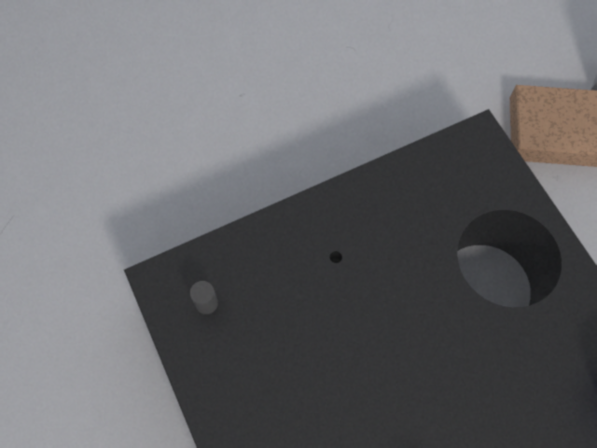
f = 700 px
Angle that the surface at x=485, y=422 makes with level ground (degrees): 0
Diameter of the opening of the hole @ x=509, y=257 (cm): 4.6
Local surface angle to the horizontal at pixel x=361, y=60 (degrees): 0
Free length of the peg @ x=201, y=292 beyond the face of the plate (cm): 1.6
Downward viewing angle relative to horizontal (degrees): 67
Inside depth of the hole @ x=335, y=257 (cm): 0.9
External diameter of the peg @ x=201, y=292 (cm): 1.0
